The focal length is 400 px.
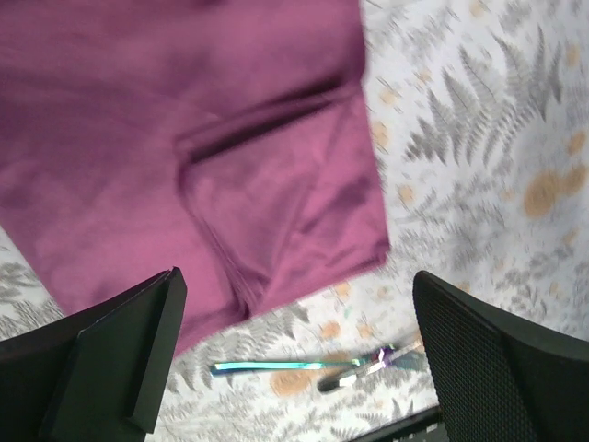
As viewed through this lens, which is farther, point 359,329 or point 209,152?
point 359,329

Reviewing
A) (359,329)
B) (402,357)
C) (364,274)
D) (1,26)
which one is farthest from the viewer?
(402,357)

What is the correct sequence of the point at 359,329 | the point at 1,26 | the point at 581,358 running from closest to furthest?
the point at 581,358, the point at 1,26, the point at 359,329

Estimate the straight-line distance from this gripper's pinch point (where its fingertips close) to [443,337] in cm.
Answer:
5.7

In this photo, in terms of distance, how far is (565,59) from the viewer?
0.32 m

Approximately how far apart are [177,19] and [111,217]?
125 mm

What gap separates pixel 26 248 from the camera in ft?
0.80

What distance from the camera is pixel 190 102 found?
24.1cm

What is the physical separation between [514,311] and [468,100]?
25.1 cm

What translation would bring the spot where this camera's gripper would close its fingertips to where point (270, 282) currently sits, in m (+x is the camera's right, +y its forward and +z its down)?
(-0.019, 0.158, 0.027)

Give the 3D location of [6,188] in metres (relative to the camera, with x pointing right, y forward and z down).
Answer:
(-0.165, 0.228, -0.019)

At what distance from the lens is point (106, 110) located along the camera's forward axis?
0.23 metres

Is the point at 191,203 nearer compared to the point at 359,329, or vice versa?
the point at 191,203

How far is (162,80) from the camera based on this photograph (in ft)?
0.76

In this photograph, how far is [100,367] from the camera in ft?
0.29

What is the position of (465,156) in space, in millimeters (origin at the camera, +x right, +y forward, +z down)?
(141, 324, -54)

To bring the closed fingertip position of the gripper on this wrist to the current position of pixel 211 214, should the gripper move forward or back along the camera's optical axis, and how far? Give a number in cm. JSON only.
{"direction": "forward", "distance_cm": 12.3}

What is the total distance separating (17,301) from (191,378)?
0.454ft

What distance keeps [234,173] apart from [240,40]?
0.269 ft

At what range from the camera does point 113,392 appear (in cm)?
9.3

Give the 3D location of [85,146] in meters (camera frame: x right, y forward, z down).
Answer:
(-0.122, 0.232, -0.043)

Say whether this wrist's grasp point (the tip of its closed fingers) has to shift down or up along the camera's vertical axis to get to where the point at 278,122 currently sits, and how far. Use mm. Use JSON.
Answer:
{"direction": "up", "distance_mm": 85}

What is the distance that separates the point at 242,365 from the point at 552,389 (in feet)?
0.97

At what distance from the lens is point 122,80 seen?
225mm

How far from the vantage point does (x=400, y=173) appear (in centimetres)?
31.1

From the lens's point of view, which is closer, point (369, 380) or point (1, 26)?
point (1, 26)

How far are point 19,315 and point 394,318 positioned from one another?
11.67 inches
